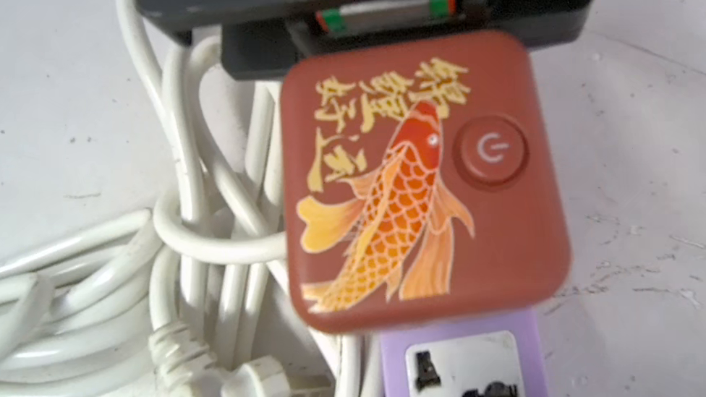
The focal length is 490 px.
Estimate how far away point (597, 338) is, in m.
0.18
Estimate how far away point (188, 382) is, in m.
0.14
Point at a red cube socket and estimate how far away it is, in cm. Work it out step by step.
Location: (421, 189)
Edges: (395, 44), (438, 319)
Apparent span = sqrt((438 - 395)^2 + (319 - 44)^2) = 278 px
Physical span ≈ 5.2 cm
Depth = focal length * physical span / apparent span = 490 * 5.2 / 278 = 9.2 cm
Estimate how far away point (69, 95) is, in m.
0.20
